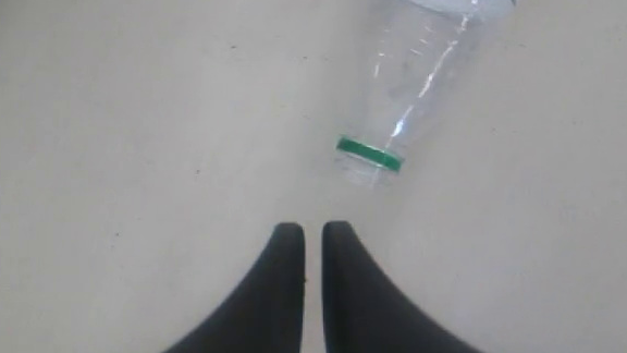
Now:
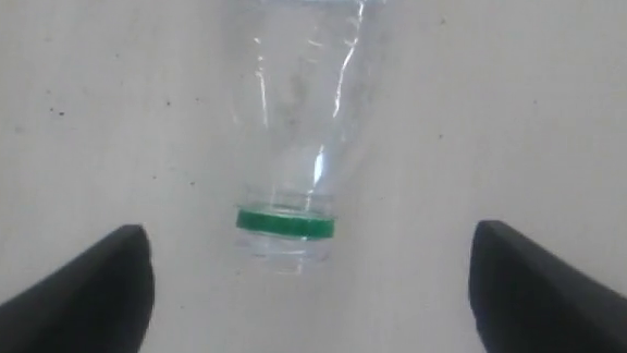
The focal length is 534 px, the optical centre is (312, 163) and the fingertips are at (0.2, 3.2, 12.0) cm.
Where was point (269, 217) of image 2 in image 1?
[360, 145]
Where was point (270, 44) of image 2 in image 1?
[393, 33]
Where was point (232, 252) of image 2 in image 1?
[328, 163]
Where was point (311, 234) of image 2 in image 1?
[384, 164]
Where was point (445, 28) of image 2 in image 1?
[522, 50]
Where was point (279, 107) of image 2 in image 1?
[387, 78]
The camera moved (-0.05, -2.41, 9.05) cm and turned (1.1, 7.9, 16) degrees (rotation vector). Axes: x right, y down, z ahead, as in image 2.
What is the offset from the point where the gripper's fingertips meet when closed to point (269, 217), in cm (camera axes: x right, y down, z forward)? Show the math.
In image 1: (360, 145)
Lens distortion: small
With the camera's turn undone = (360, 145) rotated by (-1.1, -7.9, -16) degrees = (282, 153)
Parallax in y = 153 - 217 = -64 px
Pixels from centre = 153 - 163 = -10 px
Depth = (focal length * move down - pixels from centre * move ahead) / parallax = (534 * (-2.41) - (-10) * 9.05) / (-64) = (-1286.94 - (-90.5)) / (-64) = -1196.44 / (-64) = 18.7 cm
Right of the camera = (x - centre x) * depth / focal length = (269 - 312) * 18.7 / 534 = -1.5 cm
Down from the camera = (y - centre y) * depth / focal length = (217 - 163) * 18.7 / 534 = 1.9 cm
From the fingertips = (right, down, depth) - fingertips = (-1.5, 1.9, 18.7) - (0.2, 3.2, 12.0) = (-1.7, -1.3, 6.7) cm
Would closing now pinch that exact spot? no
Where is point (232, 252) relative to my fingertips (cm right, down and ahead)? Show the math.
In image 1: (328, 163)
Lens distortion: small
With the camera's turn undone = (328, 163) rotated by (-1.1, -7.9, -16) degrees = (256, 179)
Parallax in y = 179 - 252 = -73 px
Pixels from centre = 179 - 163 = 16 px
Depth = (focal length * move down - pixels from centre * move ahead) / parallax = (534 * (-2.41) - 16 * 9.05) / (-73) = (-1286.94 - 144.8) / (-73) = -1431.74 / (-73) = 19.6 cm
Right of the camera = (x - centre x) * depth / focal length = (232 - 312) * 19.6 / 534 = -2.9 cm
Down from the camera = (y - centre y) * depth / focal length = (252 - 163) * 19.6 / 534 = 3.3 cm
From the fingertips = (right, down, depth) - fingertips = (-2.9, 3.3, 19.6) - (0.2, 3.2, 12.0) = (-3.1, 0.1, 7.6) cm
Would closing now pinch that exact spot? no
